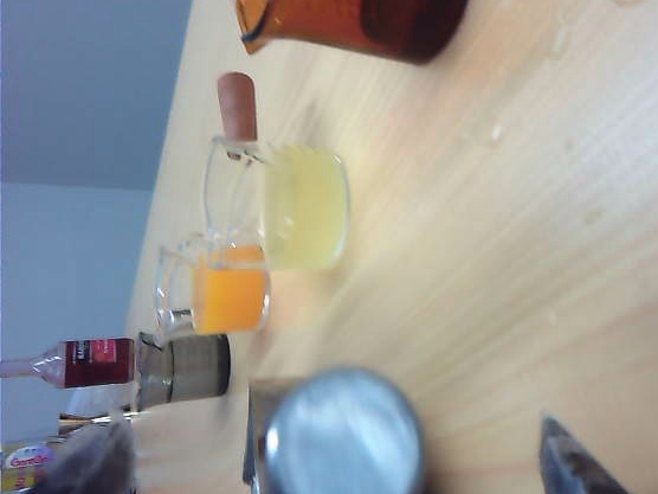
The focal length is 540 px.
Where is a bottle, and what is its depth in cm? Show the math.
Pixel: (75, 363)
Endpoints: (65, 341), (69, 387)
Size in pixels = √((69 − 65)² + (387 − 341)²) = 46 px
Actual size ≈ 8.9 cm
Depth = focal length × actual size / size in pixels = 540 × 8.9 / 46 = 104.5 cm
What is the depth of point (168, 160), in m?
0.763
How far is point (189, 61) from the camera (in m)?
0.641
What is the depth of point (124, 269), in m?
2.489
